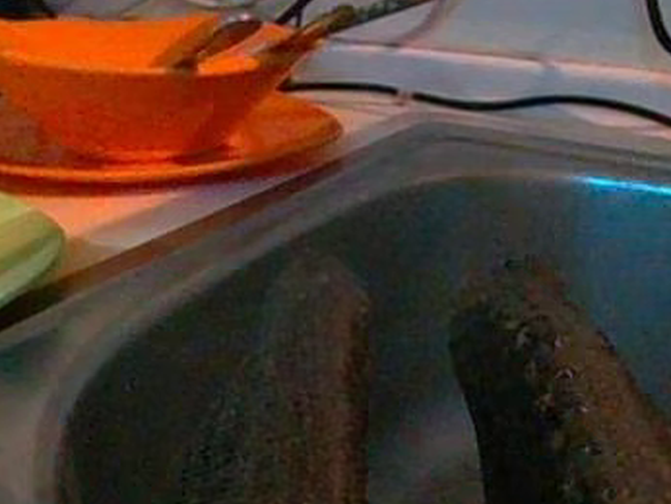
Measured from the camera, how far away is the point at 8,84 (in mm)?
351

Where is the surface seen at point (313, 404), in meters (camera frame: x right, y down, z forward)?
(-0.002, 0.013, 0.069)

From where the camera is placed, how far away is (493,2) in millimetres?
491

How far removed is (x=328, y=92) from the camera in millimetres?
554

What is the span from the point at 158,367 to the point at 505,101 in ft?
1.08

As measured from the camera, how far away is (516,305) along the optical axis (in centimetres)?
8.4

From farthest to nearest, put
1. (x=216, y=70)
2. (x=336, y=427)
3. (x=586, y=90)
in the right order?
(x=586, y=90) → (x=216, y=70) → (x=336, y=427)

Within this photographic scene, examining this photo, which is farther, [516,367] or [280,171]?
[280,171]

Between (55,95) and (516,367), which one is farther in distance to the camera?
(55,95)

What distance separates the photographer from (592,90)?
1.557 ft

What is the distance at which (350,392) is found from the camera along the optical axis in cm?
7.2

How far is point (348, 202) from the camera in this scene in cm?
36.9

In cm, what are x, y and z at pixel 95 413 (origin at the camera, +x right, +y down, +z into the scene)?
(-6.8, 4.6, 22.5)

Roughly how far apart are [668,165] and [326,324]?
374mm

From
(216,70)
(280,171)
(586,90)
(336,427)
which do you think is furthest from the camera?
(586,90)

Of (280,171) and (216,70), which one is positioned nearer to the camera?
(216,70)

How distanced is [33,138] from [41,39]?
6.8cm

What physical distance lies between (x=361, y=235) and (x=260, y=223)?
0.05 m

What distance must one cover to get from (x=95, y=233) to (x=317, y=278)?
24.4 cm

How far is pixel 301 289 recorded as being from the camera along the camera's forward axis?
0.287 feet

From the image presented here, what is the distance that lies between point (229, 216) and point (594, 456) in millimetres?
286

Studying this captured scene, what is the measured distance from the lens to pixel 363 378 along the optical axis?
2.98 inches

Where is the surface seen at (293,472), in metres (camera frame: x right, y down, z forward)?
(-0.003, 0.018, 0.063)
